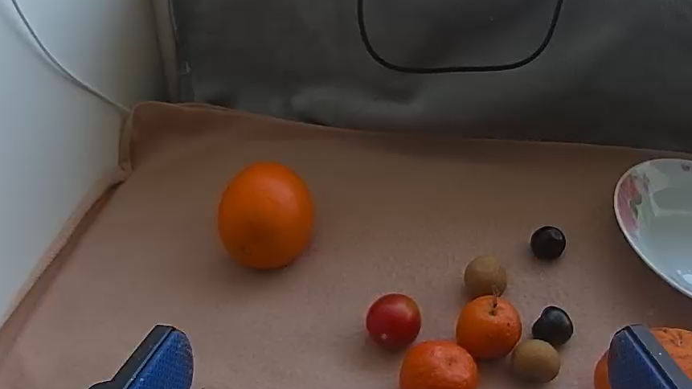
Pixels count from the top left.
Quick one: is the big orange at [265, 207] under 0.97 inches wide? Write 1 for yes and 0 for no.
0

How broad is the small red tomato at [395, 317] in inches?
1.2 inches

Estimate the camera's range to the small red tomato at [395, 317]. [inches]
10.5 inches

